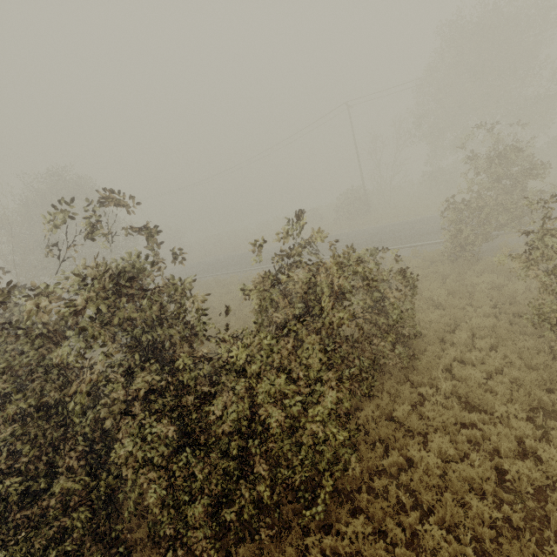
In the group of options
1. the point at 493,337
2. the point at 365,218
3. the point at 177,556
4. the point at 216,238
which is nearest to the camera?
the point at 177,556

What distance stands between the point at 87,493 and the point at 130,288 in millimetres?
4309

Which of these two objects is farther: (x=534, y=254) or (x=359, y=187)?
(x=359, y=187)

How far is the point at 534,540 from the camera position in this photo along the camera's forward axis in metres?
4.62

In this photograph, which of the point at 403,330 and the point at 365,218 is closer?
the point at 403,330

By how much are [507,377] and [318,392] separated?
237 inches

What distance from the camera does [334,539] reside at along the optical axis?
18.0 ft

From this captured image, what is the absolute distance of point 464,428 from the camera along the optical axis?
6.89m

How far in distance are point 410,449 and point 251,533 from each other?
159 inches

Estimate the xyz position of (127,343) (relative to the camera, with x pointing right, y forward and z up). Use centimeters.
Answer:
(-367, 677, -158)

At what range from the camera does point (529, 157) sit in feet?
42.0

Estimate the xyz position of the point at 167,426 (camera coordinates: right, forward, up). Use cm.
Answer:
(-208, 522, -276)

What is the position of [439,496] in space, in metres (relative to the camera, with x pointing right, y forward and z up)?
(3.04, 5.27, -4.12)

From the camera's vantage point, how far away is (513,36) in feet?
71.6

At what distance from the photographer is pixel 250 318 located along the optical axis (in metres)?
16.3

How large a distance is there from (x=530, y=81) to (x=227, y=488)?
30.5 metres

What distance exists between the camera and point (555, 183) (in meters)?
20.8

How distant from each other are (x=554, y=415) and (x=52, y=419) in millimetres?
11461

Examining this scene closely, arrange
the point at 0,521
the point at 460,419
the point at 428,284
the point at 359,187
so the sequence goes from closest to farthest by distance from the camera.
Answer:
1. the point at 0,521
2. the point at 460,419
3. the point at 428,284
4. the point at 359,187

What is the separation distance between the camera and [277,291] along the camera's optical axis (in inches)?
271

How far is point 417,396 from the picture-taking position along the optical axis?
7957 mm

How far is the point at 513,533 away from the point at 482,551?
0.65 metres

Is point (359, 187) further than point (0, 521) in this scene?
Yes
